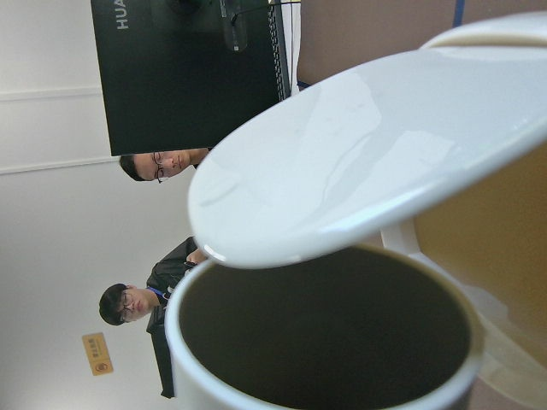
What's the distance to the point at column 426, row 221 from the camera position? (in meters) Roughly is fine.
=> Approximately 0.21 meters
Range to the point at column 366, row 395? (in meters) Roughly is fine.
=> Approximately 0.15 meters
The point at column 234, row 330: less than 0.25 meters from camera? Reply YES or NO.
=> YES
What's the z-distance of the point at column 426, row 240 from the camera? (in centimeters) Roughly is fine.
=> Approximately 21 centimeters
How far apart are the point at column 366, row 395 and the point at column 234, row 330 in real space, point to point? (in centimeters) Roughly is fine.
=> Approximately 6 centimeters
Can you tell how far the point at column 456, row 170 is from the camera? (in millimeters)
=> Approximately 102 millimeters
